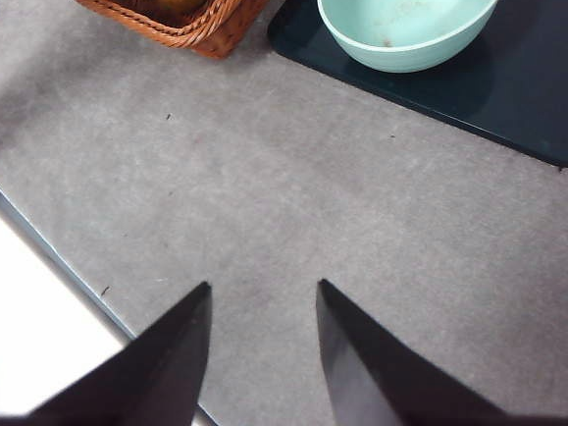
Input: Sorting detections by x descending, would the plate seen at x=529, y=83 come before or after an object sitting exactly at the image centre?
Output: before
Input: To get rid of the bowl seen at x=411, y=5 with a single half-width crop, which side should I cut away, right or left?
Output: right
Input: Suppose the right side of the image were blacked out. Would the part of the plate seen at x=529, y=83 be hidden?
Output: yes
